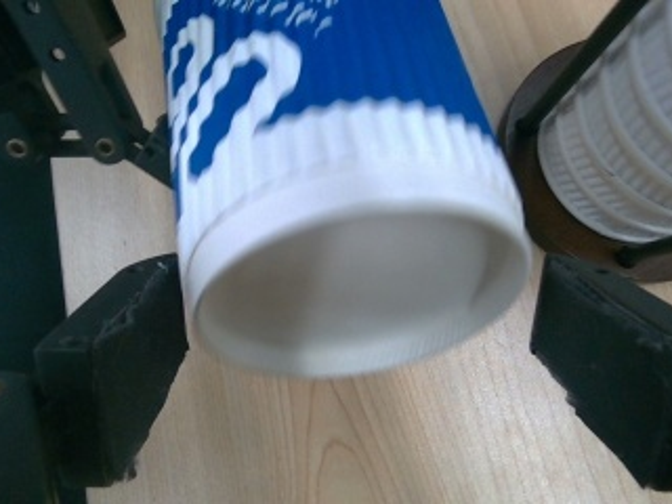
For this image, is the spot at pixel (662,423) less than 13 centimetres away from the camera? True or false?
true

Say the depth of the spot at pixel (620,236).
17.4 centimetres

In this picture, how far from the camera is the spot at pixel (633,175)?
14.4 centimetres

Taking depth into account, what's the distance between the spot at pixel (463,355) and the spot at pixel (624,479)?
7.3 centimetres

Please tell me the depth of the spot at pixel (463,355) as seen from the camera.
18.4 centimetres

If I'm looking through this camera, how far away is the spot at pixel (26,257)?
24.2 centimetres

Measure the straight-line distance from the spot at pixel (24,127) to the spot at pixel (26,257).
16.5 centimetres

